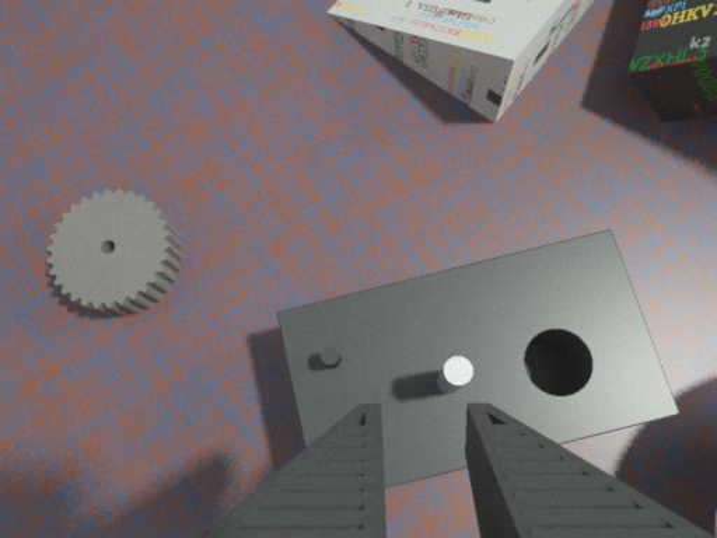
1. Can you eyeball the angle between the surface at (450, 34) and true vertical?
63 deg.
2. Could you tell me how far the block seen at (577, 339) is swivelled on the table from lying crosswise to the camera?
14 deg.
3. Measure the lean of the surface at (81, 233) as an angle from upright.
90 deg.
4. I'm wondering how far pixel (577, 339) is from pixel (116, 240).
7 inches.
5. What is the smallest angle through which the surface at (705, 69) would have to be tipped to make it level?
90 deg.
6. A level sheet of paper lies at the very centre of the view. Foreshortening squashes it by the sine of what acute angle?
74 deg.
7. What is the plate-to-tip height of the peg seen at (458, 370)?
1 inch.
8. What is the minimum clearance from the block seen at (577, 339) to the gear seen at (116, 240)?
2 inches.
